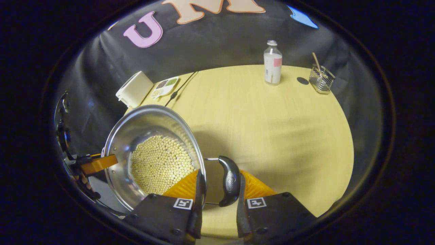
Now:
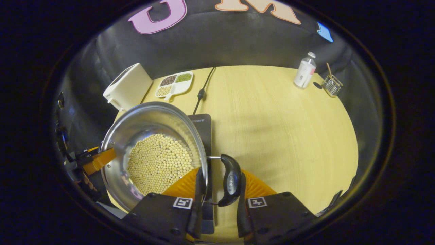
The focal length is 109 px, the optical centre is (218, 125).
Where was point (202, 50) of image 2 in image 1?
[183, 58]
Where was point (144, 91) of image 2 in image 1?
[146, 92]
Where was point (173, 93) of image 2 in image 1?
[160, 94]
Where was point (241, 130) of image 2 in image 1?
[188, 122]
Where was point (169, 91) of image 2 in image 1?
[159, 92]
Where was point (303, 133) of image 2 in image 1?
[247, 130]
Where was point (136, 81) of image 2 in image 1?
[139, 85]
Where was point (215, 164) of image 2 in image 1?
hidden
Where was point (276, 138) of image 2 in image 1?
[213, 131]
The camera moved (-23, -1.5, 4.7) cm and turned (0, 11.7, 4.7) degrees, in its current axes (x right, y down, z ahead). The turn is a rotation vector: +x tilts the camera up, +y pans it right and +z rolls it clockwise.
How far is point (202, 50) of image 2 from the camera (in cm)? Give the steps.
Match in image 1: (183, 58)
Lens distortion: too large to triangulate
Depth by eye ≈ 35.2 cm
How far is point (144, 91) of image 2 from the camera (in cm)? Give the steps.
Match in image 1: (146, 92)
Lens distortion: too large to triangulate
Depth by eye ≈ 38.6 cm
